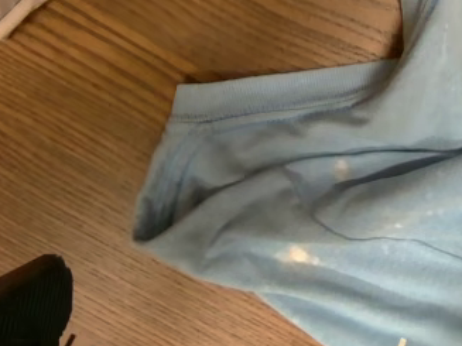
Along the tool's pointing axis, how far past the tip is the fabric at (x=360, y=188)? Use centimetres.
The fabric at (x=360, y=188): 12 centimetres.
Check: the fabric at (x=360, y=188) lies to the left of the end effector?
Nope.
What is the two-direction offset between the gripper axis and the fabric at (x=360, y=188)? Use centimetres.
Go 4 centimetres to the right and 6 centimetres down.
